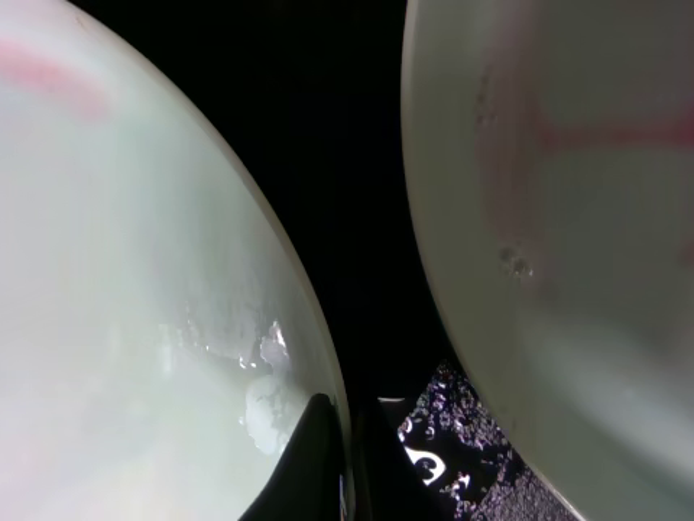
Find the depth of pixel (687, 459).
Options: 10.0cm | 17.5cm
10.0cm
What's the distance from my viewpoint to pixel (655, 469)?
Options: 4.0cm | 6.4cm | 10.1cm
10.1cm
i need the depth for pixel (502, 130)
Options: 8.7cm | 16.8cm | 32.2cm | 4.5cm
8.7cm
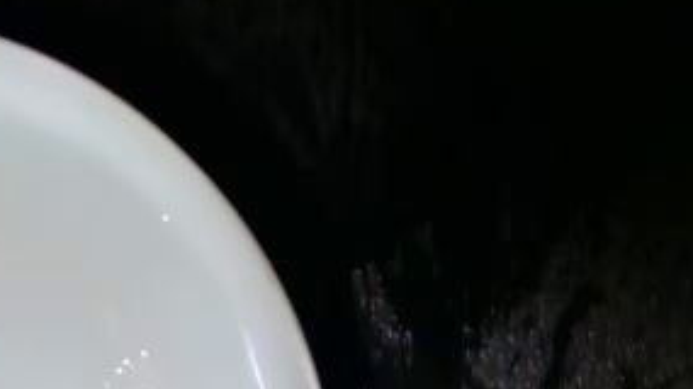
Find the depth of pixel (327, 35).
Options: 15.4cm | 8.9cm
15.4cm
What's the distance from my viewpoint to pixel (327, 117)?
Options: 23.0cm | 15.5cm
15.5cm
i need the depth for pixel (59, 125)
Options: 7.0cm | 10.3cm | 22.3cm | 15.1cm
15.1cm
